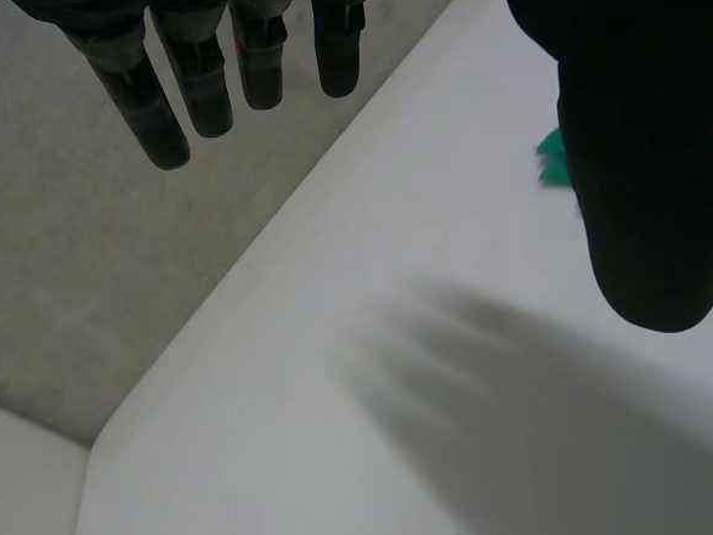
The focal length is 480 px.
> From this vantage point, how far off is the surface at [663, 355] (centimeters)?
18.3 centimeters from the camera.
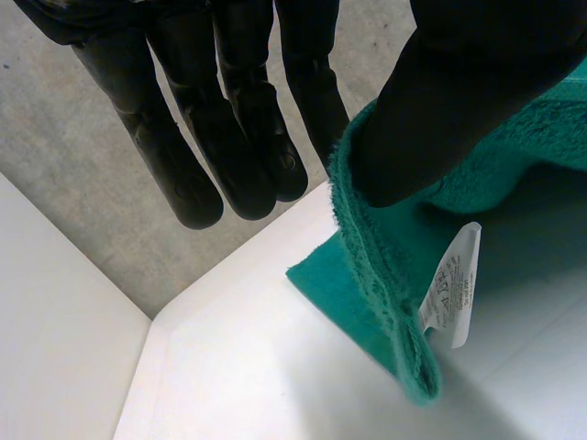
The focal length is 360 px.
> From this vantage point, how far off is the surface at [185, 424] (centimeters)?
33.5 centimeters from the camera.
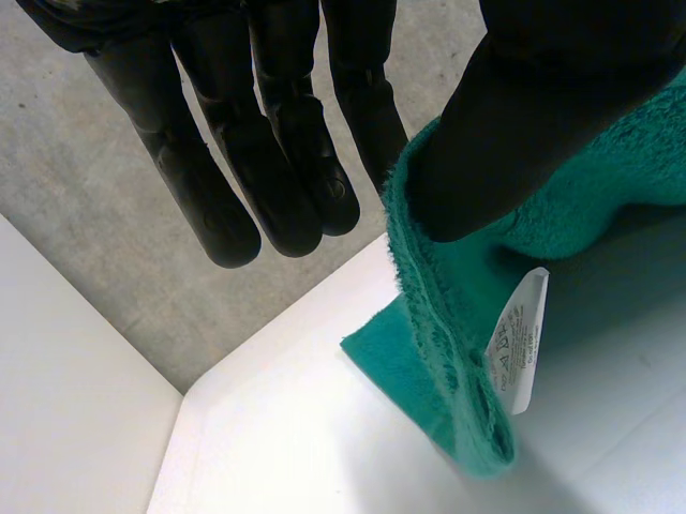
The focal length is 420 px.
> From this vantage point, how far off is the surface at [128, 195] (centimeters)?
63.2 centimeters from the camera.
